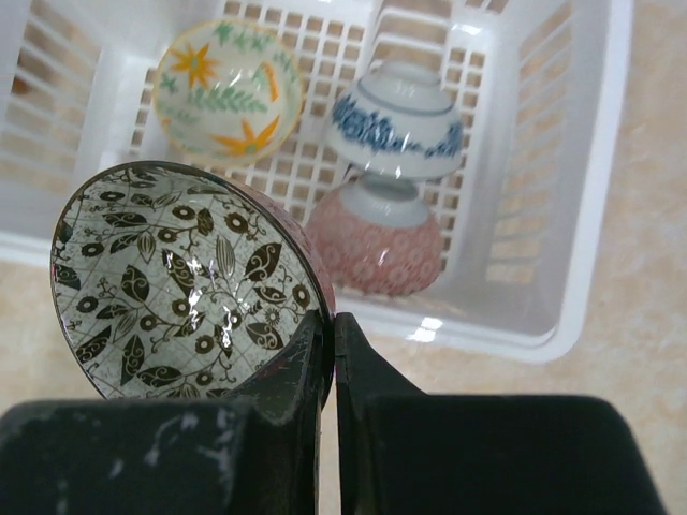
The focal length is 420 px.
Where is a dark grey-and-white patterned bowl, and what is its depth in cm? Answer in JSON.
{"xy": [183, 284], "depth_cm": 19.2}
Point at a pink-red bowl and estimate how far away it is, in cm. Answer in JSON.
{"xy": [376, 247], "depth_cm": 29.4}
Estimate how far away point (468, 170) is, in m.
0.399
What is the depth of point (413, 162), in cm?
30.4
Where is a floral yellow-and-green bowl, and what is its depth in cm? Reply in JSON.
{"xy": [228, 87], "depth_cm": 38.7}
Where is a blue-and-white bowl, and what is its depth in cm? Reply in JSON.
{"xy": [397, 120], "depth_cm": 29.7}
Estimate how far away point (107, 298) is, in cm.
17.9
